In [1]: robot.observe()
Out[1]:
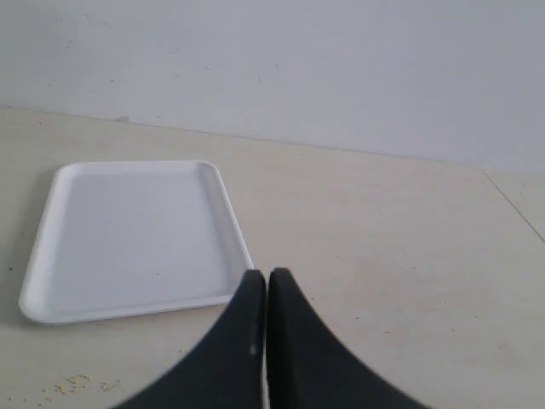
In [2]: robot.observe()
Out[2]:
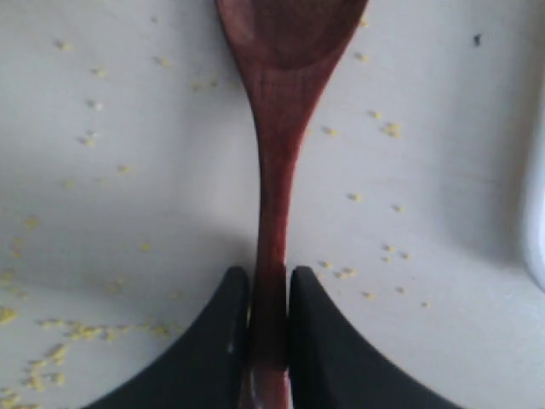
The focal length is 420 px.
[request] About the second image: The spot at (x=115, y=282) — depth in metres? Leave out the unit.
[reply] 0.119
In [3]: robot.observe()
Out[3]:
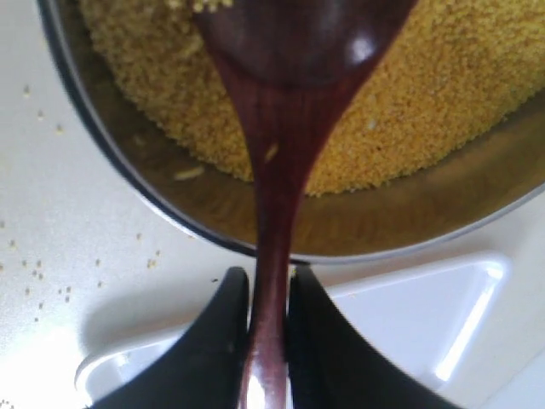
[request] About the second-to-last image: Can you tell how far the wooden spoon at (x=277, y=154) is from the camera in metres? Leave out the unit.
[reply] 0.097
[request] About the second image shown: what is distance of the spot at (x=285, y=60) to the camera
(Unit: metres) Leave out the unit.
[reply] 0.096
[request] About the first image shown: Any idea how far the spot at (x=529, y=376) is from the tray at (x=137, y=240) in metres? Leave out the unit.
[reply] 0.370
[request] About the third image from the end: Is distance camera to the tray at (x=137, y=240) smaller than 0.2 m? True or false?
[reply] false
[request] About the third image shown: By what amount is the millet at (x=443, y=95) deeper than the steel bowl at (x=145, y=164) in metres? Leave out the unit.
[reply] 0.028
